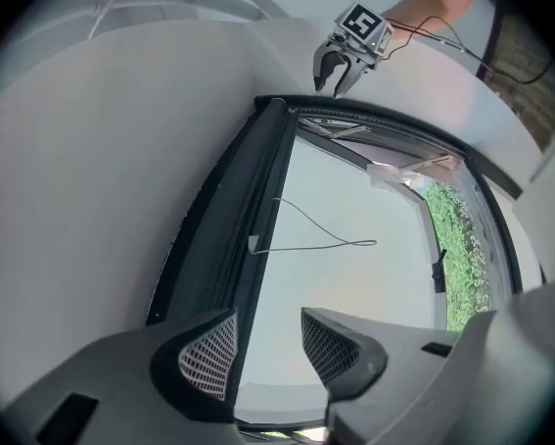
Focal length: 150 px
Input: At which pixel can you see any bar, and how far away, in millimeters? Answer in JSON.
Output: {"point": [243, 217], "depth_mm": 210}
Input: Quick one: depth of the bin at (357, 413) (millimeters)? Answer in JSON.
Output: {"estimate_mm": null}
